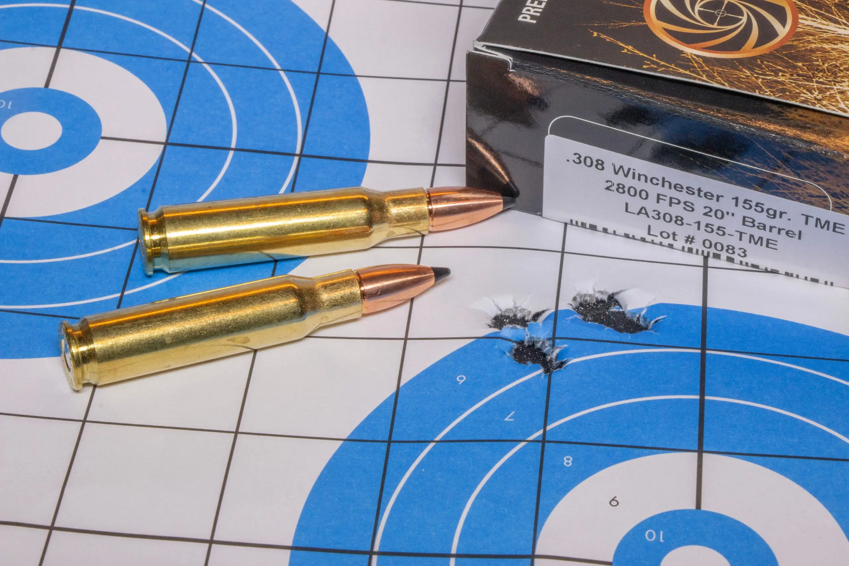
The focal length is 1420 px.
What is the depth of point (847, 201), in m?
0.241
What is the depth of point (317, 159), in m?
0.281
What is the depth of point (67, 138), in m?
0.283
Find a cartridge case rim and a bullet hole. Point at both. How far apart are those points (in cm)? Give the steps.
Cartridge case rim: pixel (70, 355), depth: about 24.0 cm
Bullet hole: pixel (610, 312), depth: about 25.7 cm
Offset across the image: about 9.3 cm
Depth offset = 25.7 - 24.0 = 1.7 cm
Distance = sqrt(offset across the image^2 + depth offset^2) = sqrt(9.3^2 + 1.7^2) = 9.5 cm
